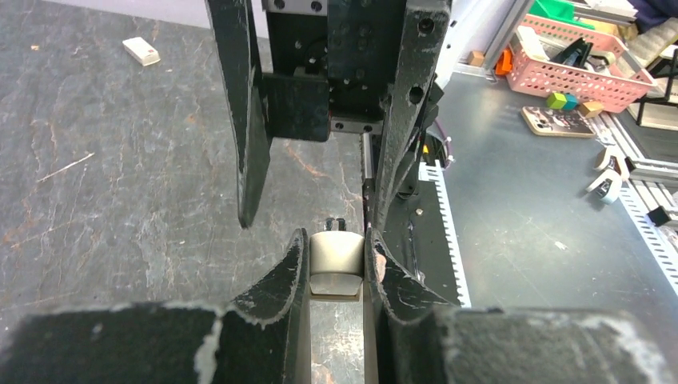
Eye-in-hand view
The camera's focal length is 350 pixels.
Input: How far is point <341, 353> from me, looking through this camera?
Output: 0.106 metres
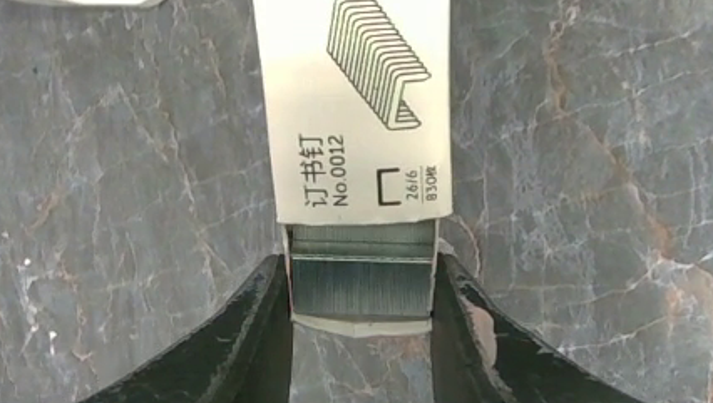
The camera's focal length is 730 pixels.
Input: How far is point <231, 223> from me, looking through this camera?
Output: 0.252 metres
